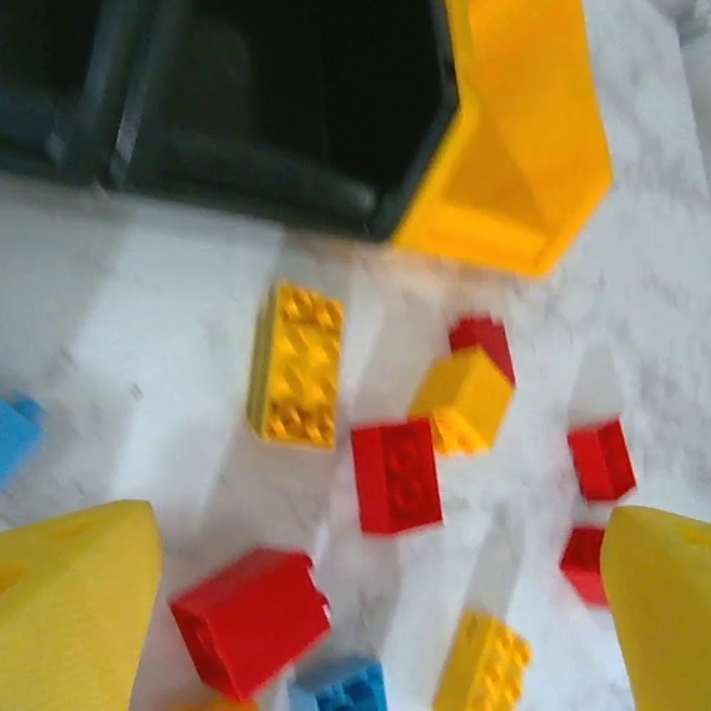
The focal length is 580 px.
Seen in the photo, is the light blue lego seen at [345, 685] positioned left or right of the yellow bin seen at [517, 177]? Left.
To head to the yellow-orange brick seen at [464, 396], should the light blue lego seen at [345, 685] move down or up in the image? Up.
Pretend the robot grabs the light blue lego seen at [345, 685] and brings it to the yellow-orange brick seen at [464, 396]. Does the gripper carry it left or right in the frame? Right.
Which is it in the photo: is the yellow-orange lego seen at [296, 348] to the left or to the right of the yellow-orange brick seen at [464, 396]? Left.
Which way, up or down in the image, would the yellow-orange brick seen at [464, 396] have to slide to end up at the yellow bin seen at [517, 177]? Up.
